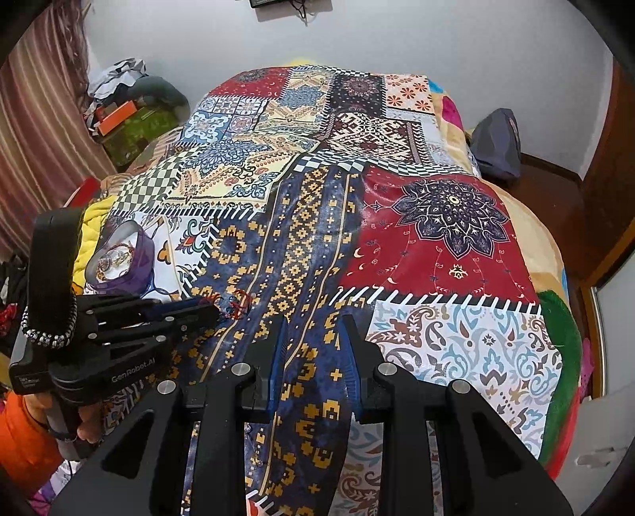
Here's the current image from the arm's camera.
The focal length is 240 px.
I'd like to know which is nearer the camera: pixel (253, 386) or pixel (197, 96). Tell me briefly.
Going with pixel (253, 386).

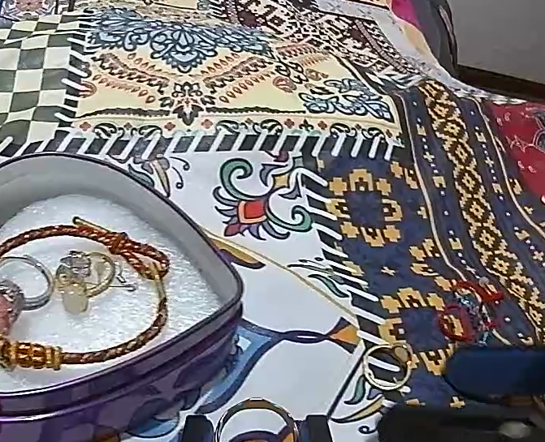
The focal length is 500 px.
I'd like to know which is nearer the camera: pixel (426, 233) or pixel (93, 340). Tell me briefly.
Going with pixel (93, 340).

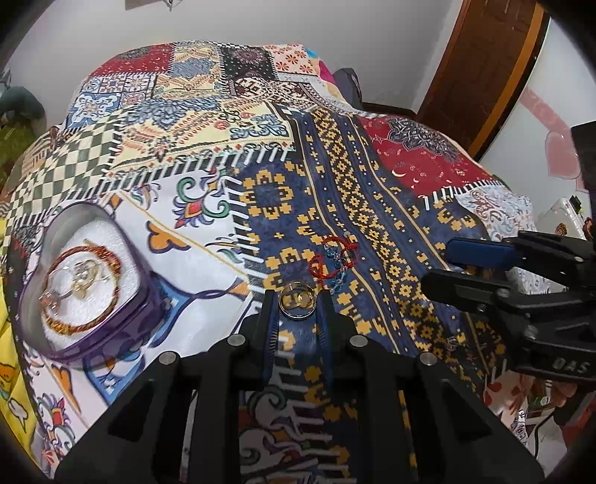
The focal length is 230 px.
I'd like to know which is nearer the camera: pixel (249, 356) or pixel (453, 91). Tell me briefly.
Going with pixel (249, 356).

